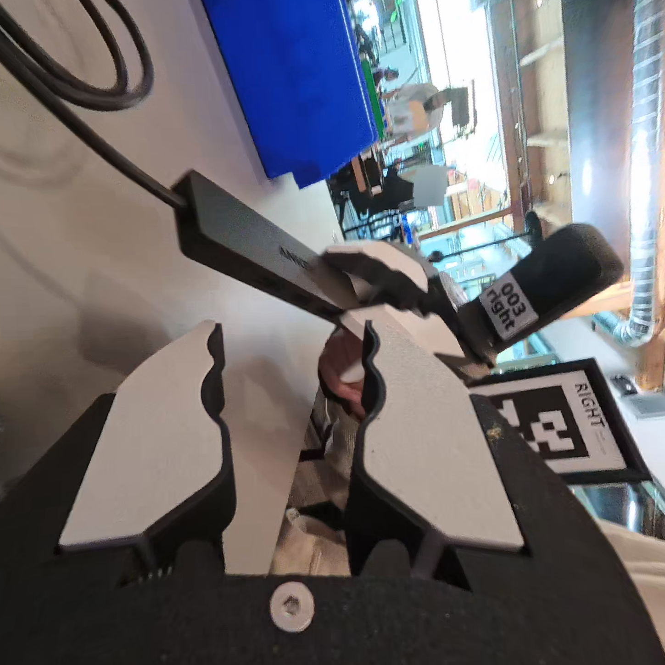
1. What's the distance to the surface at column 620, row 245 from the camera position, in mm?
3984 mm.
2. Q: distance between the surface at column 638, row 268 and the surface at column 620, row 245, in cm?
45.0 cm.
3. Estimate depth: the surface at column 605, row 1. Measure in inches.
131.1 in.
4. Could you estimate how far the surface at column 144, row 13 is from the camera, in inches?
8.5 in.
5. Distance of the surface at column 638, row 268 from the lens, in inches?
143.4 in.
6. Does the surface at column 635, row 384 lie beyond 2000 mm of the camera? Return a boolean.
True
